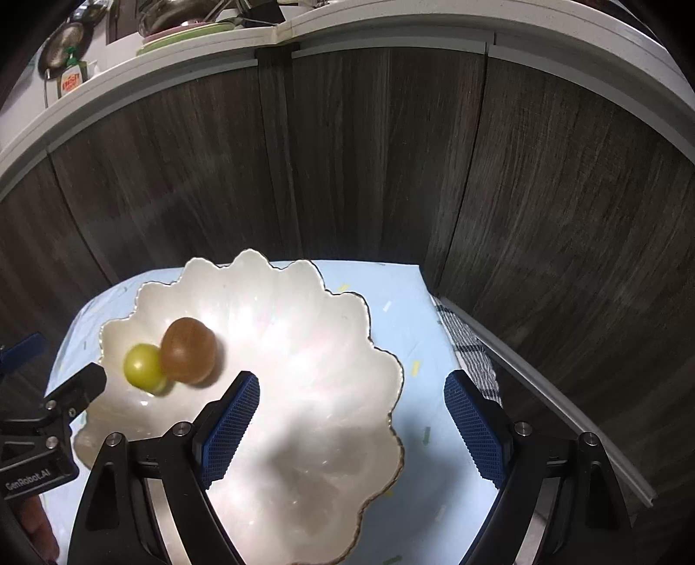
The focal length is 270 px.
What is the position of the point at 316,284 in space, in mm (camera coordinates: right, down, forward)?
(-29, -12, 227)

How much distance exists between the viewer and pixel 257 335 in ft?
0.82

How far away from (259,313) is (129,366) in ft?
0.46

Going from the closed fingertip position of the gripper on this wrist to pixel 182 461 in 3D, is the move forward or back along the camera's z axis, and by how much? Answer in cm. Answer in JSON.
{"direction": "back", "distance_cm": 7.5}

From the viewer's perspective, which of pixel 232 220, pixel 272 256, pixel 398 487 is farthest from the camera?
pixel 272 256

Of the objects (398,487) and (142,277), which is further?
(142,277)

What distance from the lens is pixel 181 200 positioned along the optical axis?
39.0 cm

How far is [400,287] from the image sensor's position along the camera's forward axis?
0.980 ft

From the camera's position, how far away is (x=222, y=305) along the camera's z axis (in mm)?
250

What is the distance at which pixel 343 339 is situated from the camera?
21.1 cm

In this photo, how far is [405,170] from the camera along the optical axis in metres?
0.29

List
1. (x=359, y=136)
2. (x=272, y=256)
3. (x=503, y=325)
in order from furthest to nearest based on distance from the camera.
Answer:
1. (x=272, y=256)
2. (x=359, y=136)
3. (x=503, y=325)

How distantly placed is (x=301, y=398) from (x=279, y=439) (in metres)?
0.04

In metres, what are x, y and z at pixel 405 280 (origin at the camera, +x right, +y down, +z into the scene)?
(0.062, -0.021, 0.305)

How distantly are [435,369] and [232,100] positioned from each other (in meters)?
0.51

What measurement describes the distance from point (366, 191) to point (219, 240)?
32.3 cm

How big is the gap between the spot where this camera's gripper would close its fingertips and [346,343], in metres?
0.08

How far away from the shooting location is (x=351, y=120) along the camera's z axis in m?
0.31

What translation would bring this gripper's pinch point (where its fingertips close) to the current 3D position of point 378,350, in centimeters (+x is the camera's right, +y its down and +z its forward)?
(1.8, -0.1, 5.4)

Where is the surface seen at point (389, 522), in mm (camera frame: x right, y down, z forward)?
(29, 167, 147)

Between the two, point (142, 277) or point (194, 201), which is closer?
point (142, 277)

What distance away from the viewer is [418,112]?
231 millimetres

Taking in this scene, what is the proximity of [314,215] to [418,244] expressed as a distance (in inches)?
10.45

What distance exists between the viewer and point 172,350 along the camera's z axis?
0.18m

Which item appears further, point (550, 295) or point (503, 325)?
point (503, 325)

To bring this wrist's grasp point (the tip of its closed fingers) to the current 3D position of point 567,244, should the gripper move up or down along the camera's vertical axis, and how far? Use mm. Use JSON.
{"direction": "up", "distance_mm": 87}

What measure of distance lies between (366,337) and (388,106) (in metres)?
0.26
